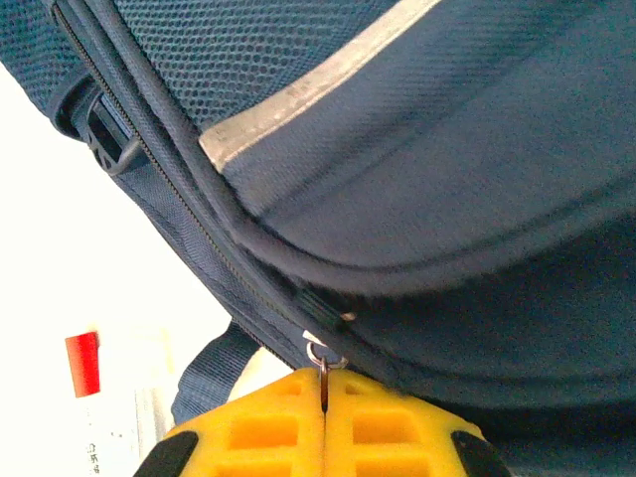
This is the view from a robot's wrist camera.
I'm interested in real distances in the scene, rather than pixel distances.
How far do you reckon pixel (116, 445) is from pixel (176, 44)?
Approximately 8.7 in
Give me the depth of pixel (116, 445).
Approximately 8.6 in
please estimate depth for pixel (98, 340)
Approximately 9.9 in
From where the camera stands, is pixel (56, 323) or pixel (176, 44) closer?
Pixel (176, 44)
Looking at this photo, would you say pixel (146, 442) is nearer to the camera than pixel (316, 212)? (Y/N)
N
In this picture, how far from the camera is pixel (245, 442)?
Approximately 2.8 in
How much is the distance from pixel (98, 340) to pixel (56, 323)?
Approximately 1.8 in
